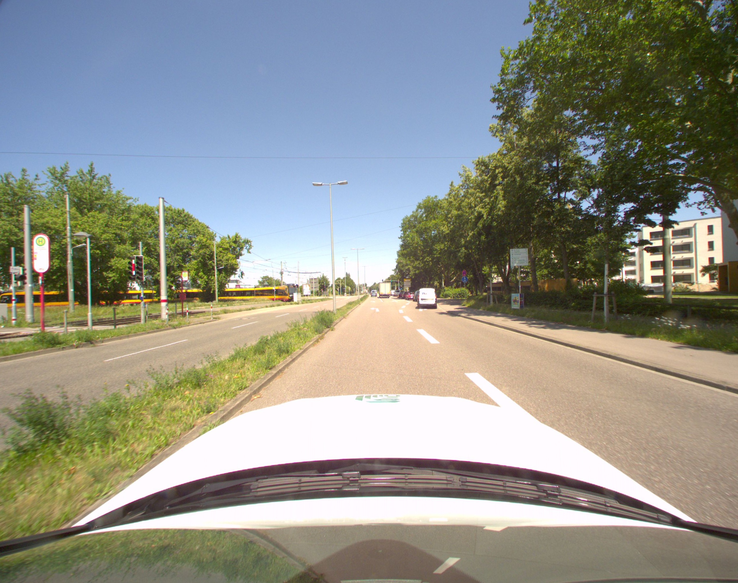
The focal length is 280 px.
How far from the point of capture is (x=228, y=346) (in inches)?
336

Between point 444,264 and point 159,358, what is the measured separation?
151ft

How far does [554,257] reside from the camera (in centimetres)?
2117

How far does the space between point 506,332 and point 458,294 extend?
3854 cm

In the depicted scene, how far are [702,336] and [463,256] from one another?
27.6 meters

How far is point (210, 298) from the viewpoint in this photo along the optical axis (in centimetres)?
5011

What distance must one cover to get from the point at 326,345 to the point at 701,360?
27.0ft

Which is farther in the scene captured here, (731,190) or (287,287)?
(287,287)

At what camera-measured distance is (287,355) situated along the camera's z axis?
6.28 m

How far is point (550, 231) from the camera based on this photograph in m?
19.6

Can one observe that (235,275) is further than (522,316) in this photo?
Yes

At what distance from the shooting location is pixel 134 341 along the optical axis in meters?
10.8

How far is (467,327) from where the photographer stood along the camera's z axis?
456 inches

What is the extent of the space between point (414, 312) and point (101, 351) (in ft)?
53.7

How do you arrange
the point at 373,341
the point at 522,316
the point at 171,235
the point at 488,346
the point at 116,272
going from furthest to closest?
1. the point at 171,235
2. the point at 116,272
3. the point at 522,316
4. the point at 373,341
5. the point at 488,346

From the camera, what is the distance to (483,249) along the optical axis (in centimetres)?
1996

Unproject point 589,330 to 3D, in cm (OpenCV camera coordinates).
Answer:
(729, 136, 936)

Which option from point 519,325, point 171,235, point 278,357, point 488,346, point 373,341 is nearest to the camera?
point 278,357

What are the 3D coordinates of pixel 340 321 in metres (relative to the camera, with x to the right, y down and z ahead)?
(-1.74, 1.62, 14.30)

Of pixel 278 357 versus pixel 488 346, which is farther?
pixel 488 346

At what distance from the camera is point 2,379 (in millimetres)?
5814

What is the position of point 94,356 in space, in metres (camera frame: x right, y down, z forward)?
(-8.02, 1.88, 7.92)

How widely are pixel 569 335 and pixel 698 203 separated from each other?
12.1 m
